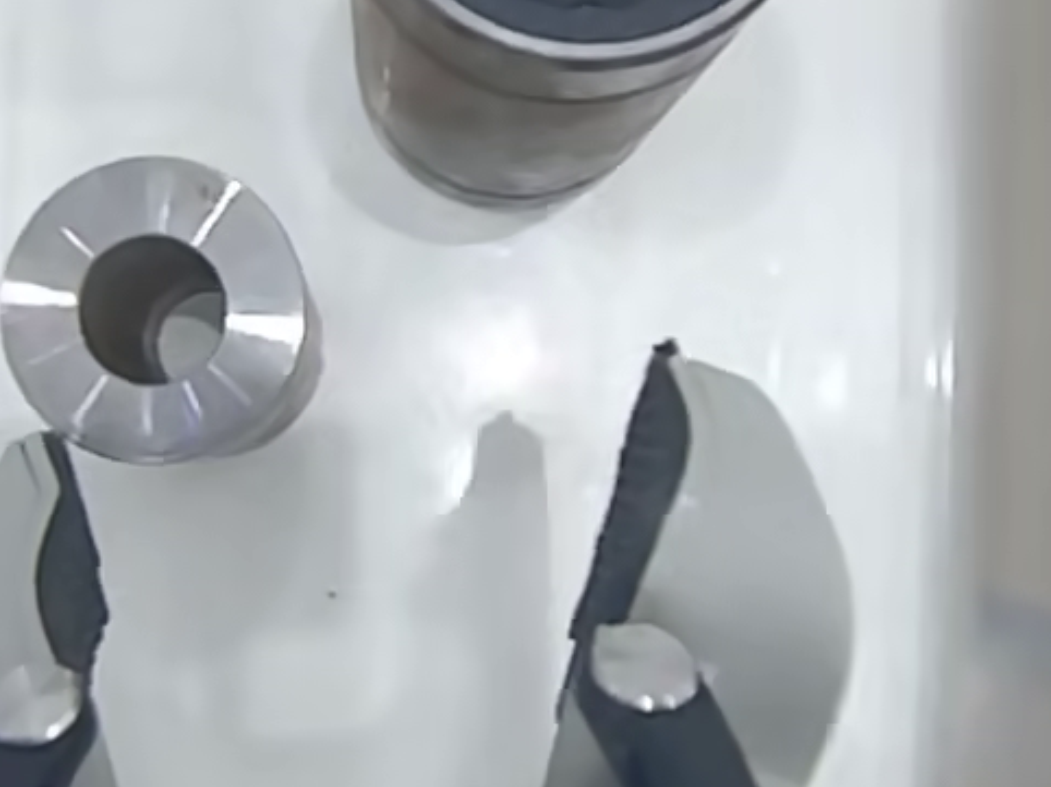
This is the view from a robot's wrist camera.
<question>How wide should I open the fingers to get around the small metal bushing at (160, 332)?</question>
<answer>3.7 cm</answer>
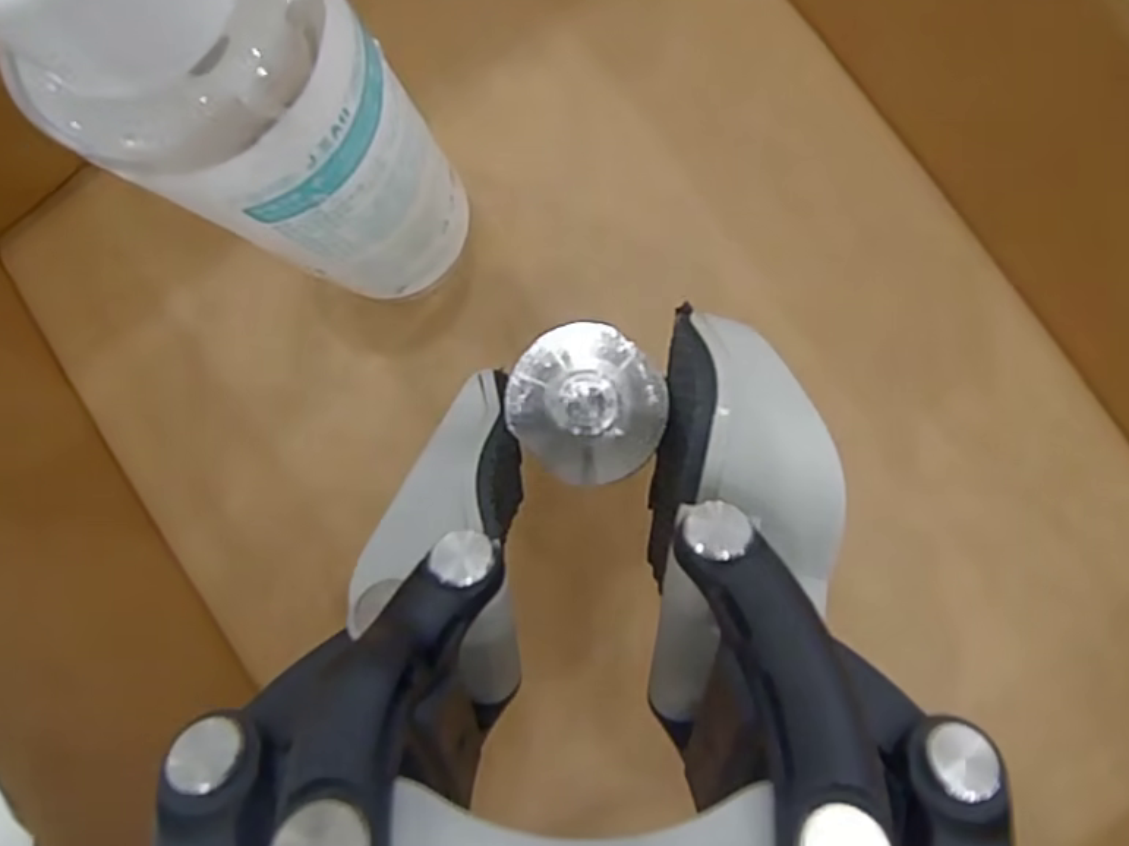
<question>How wide should I open the fingers to get around the smaller silver cylinder at (589, 404)?</question>
<answer>2.6 cm</answer>
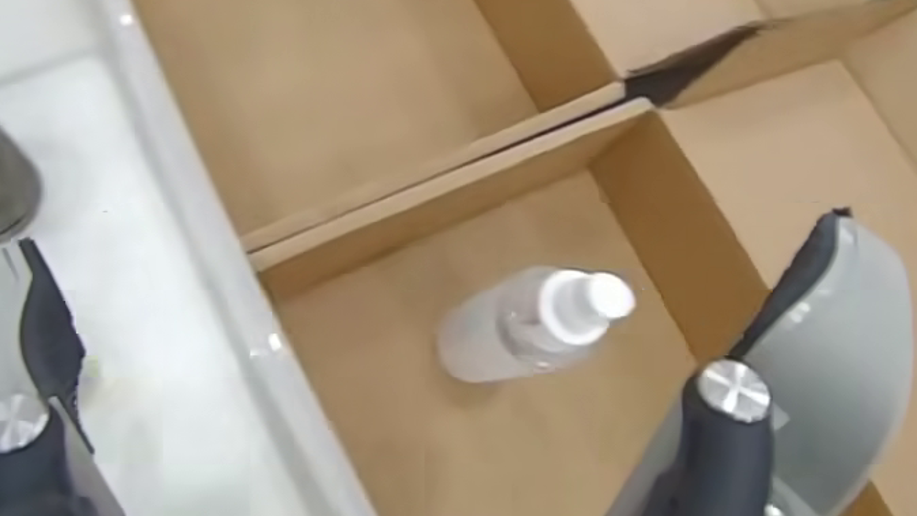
<question>How wide should I open the fingers to get around the white cap at (578, 307)?</question>
<answer>3.2 cm</answer>
